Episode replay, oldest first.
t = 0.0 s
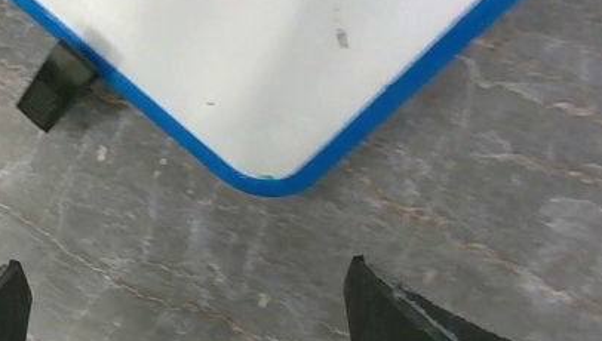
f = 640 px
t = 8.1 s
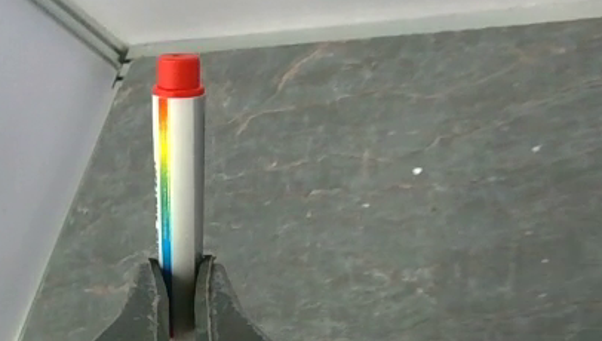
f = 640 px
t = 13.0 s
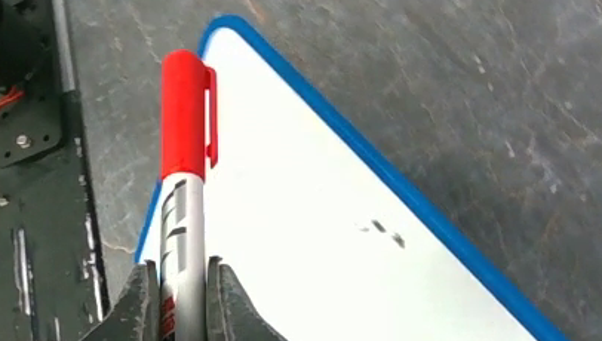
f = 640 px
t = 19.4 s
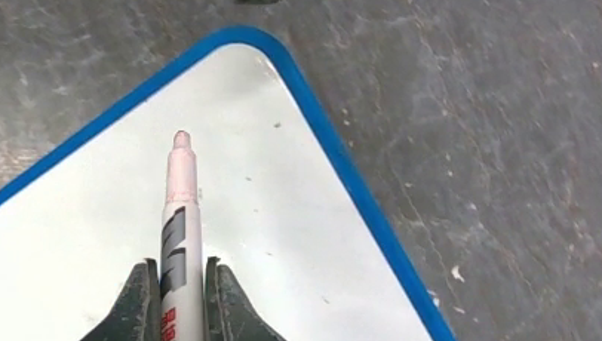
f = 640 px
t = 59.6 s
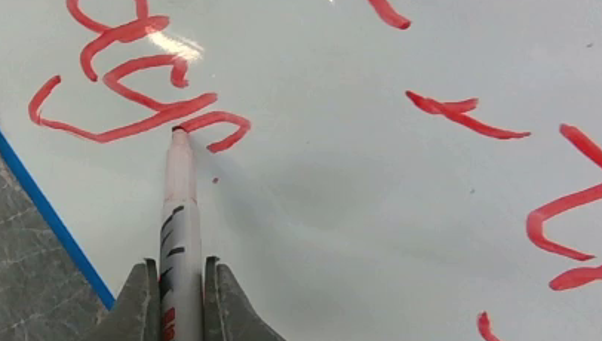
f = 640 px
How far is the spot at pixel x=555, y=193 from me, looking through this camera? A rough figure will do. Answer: 17 centimetres
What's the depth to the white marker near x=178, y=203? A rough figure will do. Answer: 16 centimetres
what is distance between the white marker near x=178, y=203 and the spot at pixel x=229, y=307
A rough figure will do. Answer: 5 centimetres
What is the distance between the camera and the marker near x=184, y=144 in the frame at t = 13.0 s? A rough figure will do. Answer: 15 centimetres
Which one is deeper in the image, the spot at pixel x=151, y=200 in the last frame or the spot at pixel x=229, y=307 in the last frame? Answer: The spot at pixel x=151, y=200 in the last frame
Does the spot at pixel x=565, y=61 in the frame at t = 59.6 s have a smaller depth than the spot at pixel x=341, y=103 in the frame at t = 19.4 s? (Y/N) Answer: Y
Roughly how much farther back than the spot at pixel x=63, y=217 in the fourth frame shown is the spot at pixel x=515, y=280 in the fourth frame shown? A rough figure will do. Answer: 19 centimetres
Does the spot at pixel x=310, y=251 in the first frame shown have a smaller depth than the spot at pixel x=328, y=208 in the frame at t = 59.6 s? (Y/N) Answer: N
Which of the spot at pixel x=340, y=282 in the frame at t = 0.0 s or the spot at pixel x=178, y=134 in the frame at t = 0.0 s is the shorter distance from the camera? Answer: The spot at pixel x=178, y=134 in the frame at t = 0.0 s
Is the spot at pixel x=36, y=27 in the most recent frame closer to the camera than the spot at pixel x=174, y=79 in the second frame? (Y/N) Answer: N
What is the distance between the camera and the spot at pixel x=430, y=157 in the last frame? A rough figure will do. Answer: 17 centimetres
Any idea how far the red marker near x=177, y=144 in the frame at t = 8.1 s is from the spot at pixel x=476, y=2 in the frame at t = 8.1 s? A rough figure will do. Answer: 57 centimetres
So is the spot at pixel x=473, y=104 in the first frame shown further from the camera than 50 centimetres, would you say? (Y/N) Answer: N
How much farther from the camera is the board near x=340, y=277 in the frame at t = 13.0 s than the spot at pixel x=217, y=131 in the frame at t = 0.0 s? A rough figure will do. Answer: 10 centimetres
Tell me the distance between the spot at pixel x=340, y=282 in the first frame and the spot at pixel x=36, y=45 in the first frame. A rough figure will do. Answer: 13 centimetres
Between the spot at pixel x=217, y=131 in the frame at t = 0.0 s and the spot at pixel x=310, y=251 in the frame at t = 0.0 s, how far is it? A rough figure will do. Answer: 6 centimetres
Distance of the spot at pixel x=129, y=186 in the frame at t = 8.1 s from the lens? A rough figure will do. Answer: 79 centimetres
